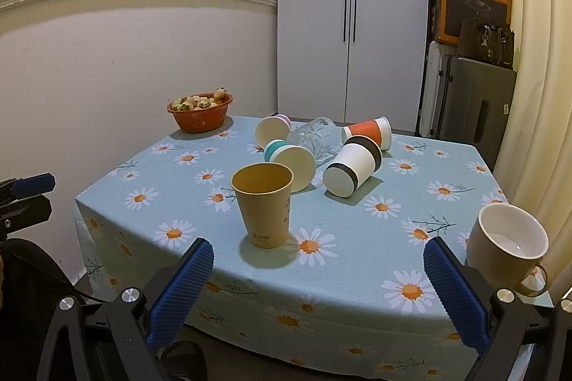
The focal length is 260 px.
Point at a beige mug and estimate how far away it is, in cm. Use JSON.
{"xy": [522, 244], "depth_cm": 25.0}
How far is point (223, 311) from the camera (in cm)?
32.1
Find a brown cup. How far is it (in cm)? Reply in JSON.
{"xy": [273, 196], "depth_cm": 26.3}
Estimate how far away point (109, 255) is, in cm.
36.0
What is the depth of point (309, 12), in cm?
153.0
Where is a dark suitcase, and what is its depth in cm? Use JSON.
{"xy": [474, 94], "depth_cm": 105.2}
